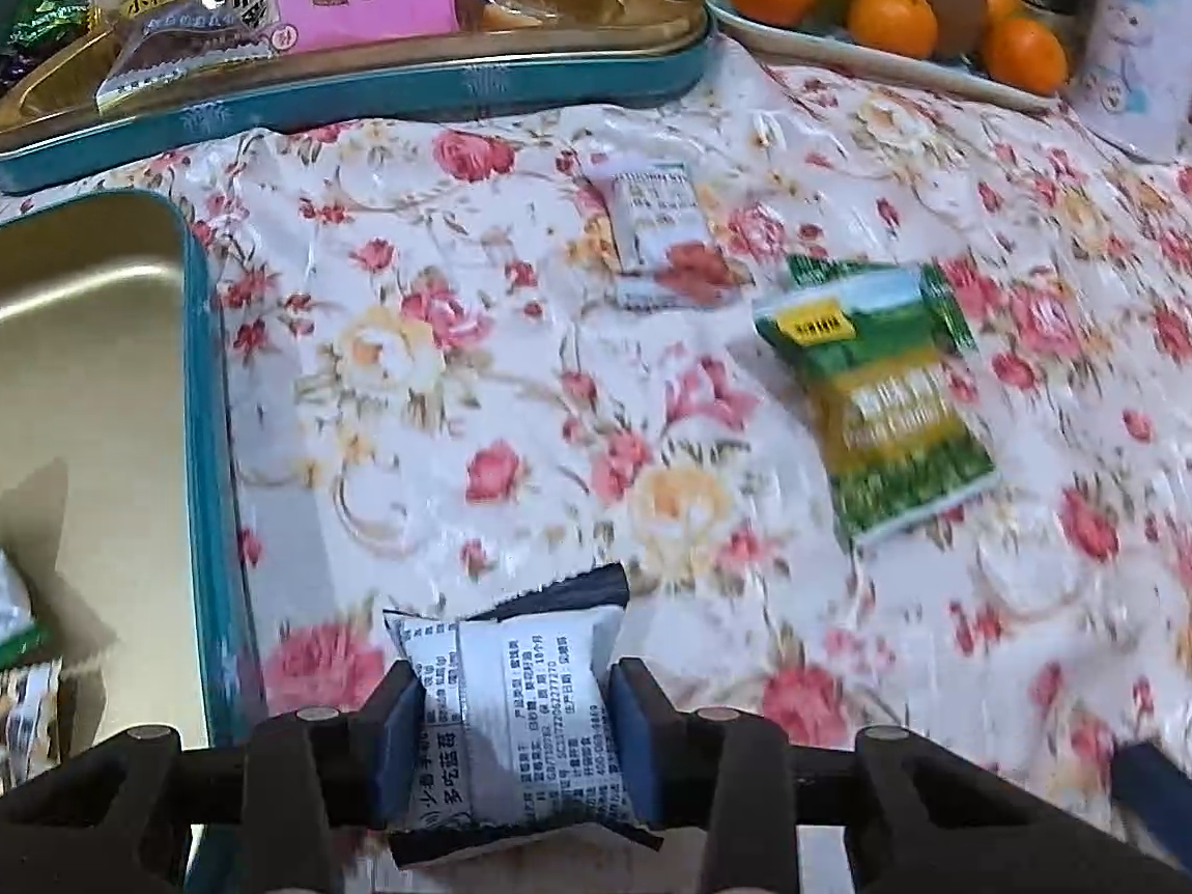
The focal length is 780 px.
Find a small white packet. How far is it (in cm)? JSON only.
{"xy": [517, 739], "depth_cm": 13.6}
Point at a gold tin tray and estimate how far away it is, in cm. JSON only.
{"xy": [39, 328], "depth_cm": 21.2}
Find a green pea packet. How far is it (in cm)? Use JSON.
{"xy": [863, 332], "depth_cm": 18.5}
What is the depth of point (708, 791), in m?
0.096
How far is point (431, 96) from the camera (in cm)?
24.1
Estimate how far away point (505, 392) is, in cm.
20.2
